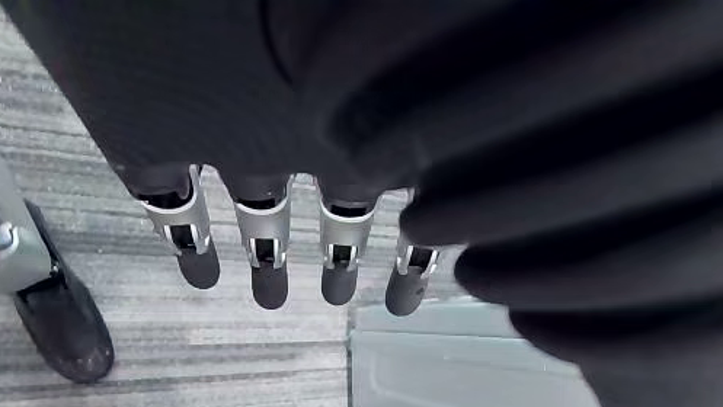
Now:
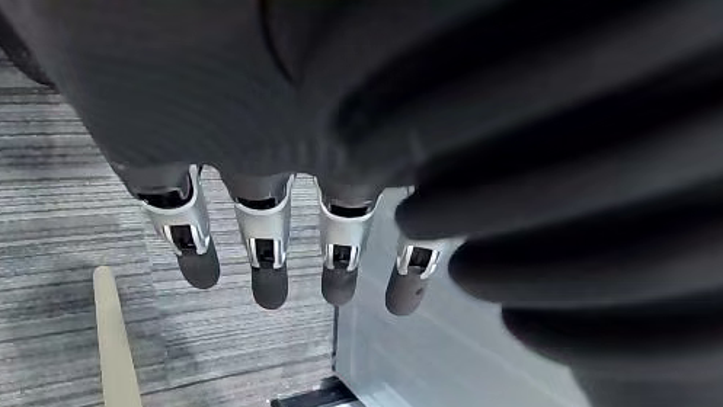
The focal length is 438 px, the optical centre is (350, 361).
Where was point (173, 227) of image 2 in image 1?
on the gripper
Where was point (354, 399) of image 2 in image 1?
out of view
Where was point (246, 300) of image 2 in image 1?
out of view
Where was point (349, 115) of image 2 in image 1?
on the gripper
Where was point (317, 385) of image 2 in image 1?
out of view
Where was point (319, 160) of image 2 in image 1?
on the gripper
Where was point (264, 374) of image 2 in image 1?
out of view
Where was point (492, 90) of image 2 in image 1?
on the gripper
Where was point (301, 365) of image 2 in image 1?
out of view
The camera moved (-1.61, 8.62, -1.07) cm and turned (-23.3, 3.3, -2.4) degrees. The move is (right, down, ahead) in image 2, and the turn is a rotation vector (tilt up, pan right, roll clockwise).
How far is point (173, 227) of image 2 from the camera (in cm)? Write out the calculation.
In image 1: it moves with the camera, so can't triangulate
Depth ≈ 13.1 cm
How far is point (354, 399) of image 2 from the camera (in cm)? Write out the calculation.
In image 1: out of view, so can't triangulate
Depth ≈ 75.9 cm
